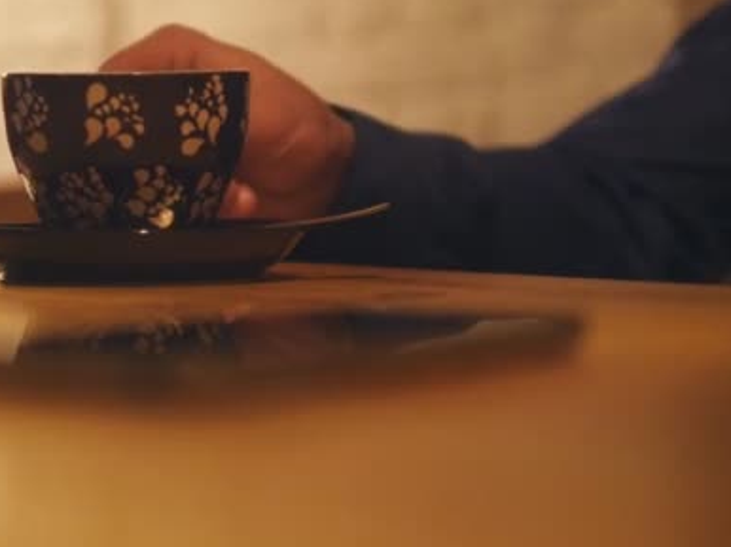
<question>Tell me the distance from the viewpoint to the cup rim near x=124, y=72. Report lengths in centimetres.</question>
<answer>73.5</answer>
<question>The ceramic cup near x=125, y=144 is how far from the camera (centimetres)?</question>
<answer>74.2</answer>
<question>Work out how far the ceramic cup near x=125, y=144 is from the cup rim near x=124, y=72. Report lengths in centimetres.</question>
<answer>2.6</answer>
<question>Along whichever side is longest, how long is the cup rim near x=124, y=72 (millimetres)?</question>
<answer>90</answer>
